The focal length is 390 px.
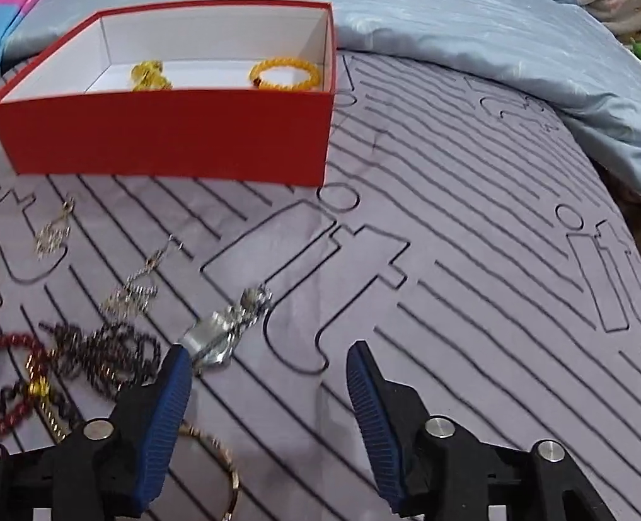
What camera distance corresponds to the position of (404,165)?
0.257 metres

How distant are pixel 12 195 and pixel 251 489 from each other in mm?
248

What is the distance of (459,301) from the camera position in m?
0.198

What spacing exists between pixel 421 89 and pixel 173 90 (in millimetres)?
238

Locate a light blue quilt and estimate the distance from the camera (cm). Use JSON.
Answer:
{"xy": [425, 36], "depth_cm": 34.8}

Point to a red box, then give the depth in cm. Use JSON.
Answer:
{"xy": [168, 137], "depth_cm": 20.3}

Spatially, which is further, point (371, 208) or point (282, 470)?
point (371, 208)

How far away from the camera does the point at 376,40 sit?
0.351 meters

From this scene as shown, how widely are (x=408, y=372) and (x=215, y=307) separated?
3.80 inches

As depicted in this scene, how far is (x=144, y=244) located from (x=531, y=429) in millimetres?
224

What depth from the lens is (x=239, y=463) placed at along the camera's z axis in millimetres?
142

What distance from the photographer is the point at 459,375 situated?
173mm

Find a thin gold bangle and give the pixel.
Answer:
(199, 496)

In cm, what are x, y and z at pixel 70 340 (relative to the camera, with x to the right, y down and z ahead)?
(-12.0, 4.0, 16.0)

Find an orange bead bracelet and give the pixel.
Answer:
(285,75)

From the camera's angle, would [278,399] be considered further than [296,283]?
No

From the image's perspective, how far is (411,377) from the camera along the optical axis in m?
0.171

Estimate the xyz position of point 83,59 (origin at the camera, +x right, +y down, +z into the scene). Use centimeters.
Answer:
(-21.4, -19.0, 27.9)

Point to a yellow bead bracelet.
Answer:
[150, 75]

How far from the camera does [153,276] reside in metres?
0.188

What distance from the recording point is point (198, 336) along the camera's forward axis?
163 millimetres

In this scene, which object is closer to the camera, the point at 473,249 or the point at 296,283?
the point at 296,283
